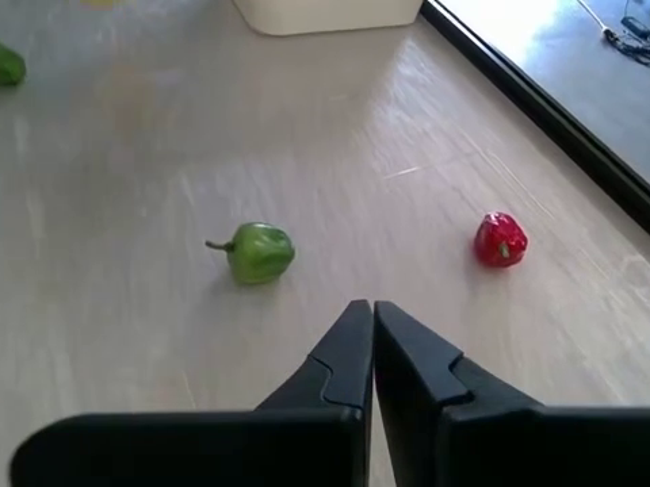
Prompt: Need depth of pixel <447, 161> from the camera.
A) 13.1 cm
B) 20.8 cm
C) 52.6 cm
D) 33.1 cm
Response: D) 33.1 cm

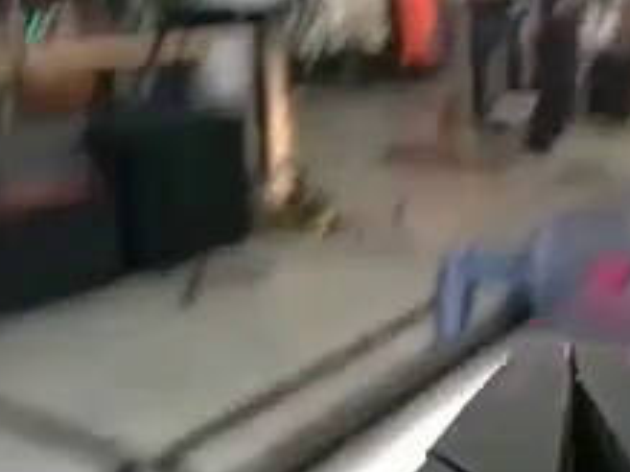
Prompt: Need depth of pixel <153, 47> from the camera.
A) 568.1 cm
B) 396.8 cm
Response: B) 396.8 cm

